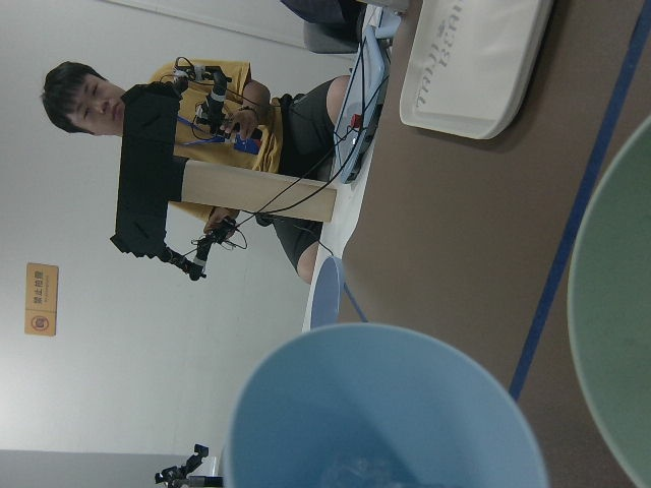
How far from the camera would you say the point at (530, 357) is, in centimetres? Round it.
Its depth is about 28 centimetres.
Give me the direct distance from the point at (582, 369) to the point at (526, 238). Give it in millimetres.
I get 142 millimetres.
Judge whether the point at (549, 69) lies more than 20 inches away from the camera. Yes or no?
No
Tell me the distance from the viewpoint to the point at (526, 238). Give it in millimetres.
That's 297 millimetres.
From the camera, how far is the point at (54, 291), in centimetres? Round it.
The point at (54, 291) sits about 240 centimetres away.
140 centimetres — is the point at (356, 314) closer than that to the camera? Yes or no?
Yes
